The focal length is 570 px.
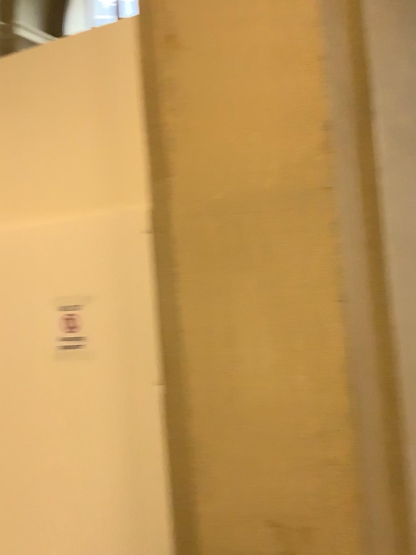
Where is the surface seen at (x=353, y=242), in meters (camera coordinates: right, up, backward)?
(0.42, 0.10, -1.64)

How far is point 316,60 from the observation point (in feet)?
5.33

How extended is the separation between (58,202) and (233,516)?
211 centimetres

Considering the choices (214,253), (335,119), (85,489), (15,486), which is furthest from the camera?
(15,486)

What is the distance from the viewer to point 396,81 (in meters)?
1.87

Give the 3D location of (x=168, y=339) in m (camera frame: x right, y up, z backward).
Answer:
(-0.14, -0.22, -2.07)

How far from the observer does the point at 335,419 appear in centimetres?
160

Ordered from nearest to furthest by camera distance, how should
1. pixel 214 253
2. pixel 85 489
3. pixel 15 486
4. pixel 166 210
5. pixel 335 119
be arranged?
pixel 335 119 < pixel 214 253 < pixel 166 210 < pixel 85 489 < pixel 15 486

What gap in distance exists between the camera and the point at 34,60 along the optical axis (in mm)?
3335

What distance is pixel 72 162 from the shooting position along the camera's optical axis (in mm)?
3213

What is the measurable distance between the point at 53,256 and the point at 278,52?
6.43ft

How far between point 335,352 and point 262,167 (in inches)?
22.9

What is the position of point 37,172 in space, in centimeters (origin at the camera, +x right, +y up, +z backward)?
(-98, 60, -332)

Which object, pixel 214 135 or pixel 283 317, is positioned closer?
pixel 283 317

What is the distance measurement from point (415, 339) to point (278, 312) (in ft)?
1.61

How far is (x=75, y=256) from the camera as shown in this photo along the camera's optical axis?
124 inches

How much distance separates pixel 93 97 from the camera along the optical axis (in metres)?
3.16

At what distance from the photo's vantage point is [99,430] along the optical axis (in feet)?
10.1

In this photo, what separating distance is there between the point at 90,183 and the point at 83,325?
78 cm

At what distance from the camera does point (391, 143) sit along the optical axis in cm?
180

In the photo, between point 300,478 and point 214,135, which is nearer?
point 300,478

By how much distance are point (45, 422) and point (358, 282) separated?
223 centimetres
